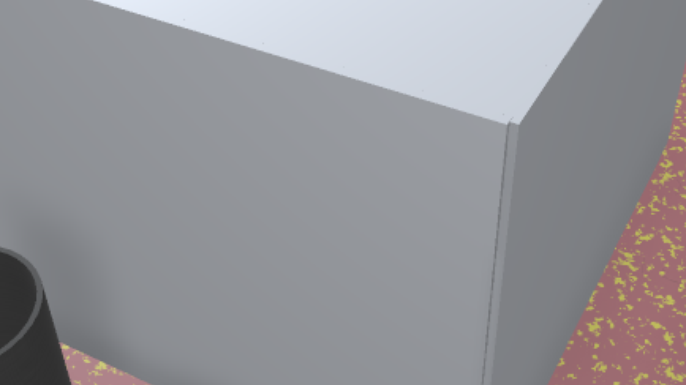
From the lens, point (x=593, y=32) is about 17.7 inches away.
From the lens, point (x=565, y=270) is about 22.4 inches away.
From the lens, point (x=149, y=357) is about 24.4 inches away.
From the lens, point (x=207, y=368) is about 23.4 inches away.
